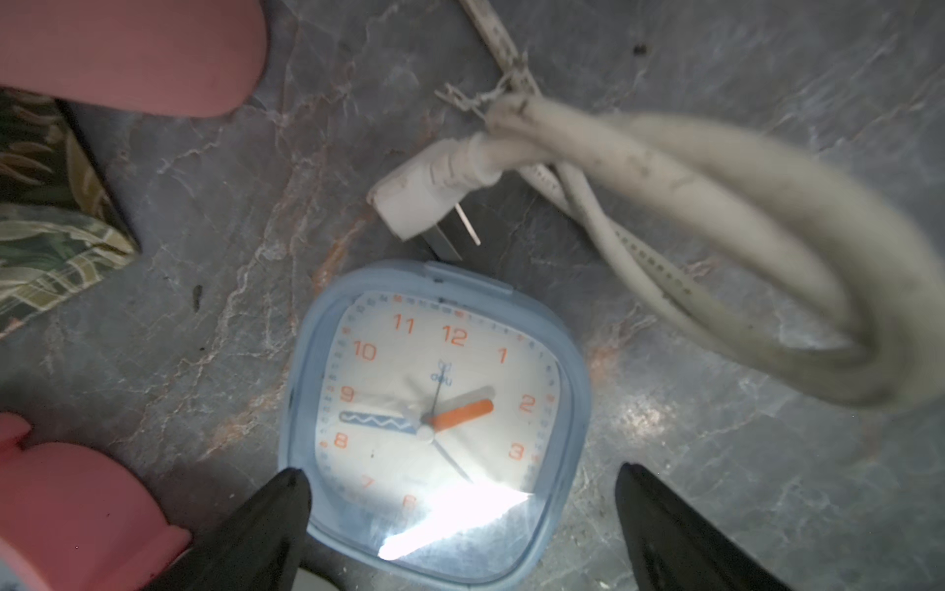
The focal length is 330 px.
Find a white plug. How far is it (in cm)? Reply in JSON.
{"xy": [415, 195], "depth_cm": 9.0}
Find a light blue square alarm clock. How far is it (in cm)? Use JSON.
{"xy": [438, 409], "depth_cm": 10.6}
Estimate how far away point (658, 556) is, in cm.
7.9
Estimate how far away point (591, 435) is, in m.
0.131
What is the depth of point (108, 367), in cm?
15.2
